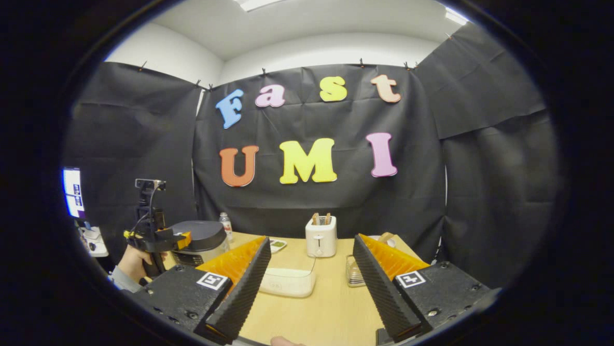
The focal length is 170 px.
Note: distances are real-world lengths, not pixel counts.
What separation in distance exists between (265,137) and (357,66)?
1009mm

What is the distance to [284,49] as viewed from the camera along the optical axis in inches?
50.90

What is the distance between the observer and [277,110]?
1085mm

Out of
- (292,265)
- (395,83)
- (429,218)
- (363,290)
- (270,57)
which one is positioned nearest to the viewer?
(363,290)

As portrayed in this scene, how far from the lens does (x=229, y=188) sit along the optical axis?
3.472 ft

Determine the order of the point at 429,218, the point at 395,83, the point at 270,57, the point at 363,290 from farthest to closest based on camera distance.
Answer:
the point at 270,57, the point at 395,83, the point at 429,218, the point at 363,290

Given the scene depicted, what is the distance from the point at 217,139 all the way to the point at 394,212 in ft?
4.424

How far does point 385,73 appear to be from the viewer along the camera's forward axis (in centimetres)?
102.3

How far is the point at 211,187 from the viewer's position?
106.3 cm

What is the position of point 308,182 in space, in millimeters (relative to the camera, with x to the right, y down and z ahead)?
(11, 66, 1014)

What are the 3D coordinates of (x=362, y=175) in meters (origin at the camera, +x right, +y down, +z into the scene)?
(0.328, 0.016, 0.954)

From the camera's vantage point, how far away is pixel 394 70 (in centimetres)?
100.9

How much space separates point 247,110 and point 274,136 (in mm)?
337

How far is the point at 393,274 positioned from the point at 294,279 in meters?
0.400

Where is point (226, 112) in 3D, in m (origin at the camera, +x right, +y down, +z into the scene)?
(-0.640, -0.537, 1.136)

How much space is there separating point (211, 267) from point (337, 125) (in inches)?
42.61

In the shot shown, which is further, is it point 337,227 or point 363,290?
point 337,227

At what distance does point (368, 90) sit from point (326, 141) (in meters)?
0.564

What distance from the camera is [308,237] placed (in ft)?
2.176

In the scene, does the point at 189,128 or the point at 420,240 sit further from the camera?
the point at 189,128

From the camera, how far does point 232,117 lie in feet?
3.692

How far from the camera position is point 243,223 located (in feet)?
3.377
